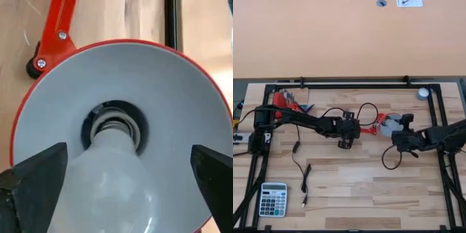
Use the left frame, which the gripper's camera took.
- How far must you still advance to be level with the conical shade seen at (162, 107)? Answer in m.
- 0.049 meters
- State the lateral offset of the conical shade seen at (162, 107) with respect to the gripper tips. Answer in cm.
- right by 2.6 centimeters
